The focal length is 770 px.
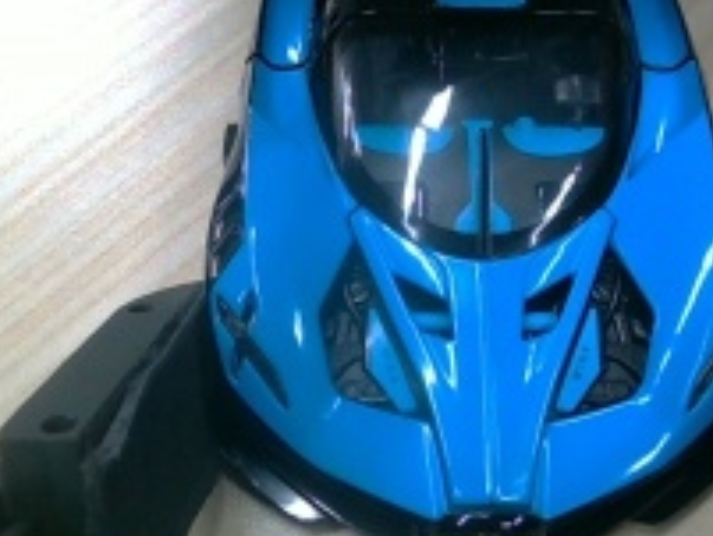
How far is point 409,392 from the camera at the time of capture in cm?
7.8

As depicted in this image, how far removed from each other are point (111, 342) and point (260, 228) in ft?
0.063

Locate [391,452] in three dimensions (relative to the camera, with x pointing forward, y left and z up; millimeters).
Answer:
(78, -4, -19)

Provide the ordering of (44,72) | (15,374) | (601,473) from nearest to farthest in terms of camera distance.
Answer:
(601,473)
(15,374)
(44,72)

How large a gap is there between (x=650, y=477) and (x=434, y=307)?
0.029m

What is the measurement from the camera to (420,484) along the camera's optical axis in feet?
0.252

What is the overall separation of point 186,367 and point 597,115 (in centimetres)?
5.2

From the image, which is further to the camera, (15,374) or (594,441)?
(15,374)

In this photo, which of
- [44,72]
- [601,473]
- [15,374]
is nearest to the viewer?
[601,473]

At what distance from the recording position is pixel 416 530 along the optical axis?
0.077 meters

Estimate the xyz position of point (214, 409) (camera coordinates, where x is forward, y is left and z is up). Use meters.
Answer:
(0.089, 0.016, -0.016)

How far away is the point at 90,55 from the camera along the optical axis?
5.85 inches

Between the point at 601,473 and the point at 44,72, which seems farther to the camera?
the point at 44,72

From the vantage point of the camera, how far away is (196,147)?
0.136 metres

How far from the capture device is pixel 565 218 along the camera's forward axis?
8.0 cm

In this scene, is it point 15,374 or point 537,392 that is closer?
point 537,392

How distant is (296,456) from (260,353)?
0.037 feet

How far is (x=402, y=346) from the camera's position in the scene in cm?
7.9

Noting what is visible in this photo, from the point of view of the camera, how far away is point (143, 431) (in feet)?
0.236

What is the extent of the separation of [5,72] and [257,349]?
9.6 centimetres

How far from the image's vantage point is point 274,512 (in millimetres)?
103

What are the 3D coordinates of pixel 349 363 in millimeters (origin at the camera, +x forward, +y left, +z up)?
(80, 1, -10)

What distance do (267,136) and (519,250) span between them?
31 millimetres
